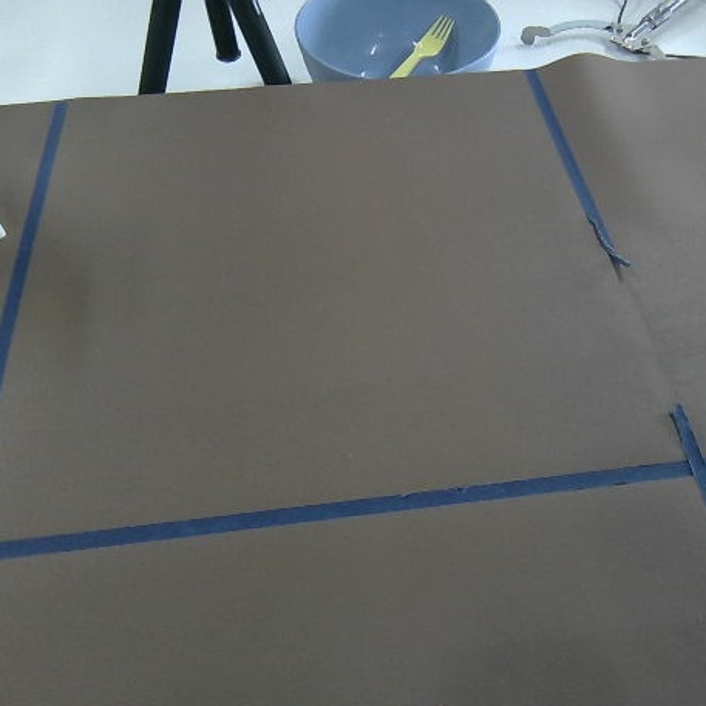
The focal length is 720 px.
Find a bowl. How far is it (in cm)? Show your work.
Location: (351, 39)
Endpoints: (298, 40), (498, 40)
Size in pixels = 498 − 298 = 200 px
Actual size ≈ 18.9 cm
Distance from the camera = focal length × actual size / size in pixels = 720 × 18.9 / 200 = 68.0 cm
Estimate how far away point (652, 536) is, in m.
0.380
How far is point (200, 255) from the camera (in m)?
0.497
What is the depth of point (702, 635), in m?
0.351
